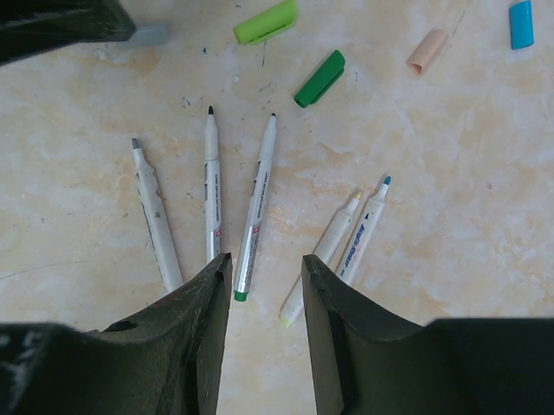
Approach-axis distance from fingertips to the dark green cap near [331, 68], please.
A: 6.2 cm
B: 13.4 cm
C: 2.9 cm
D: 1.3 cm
B
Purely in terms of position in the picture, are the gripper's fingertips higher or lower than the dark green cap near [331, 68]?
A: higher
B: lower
B
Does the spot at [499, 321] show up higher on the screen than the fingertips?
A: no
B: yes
A
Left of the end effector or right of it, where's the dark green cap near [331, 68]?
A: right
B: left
A
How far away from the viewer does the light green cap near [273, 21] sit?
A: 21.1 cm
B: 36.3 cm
A
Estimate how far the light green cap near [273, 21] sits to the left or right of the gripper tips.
0.2 cm right
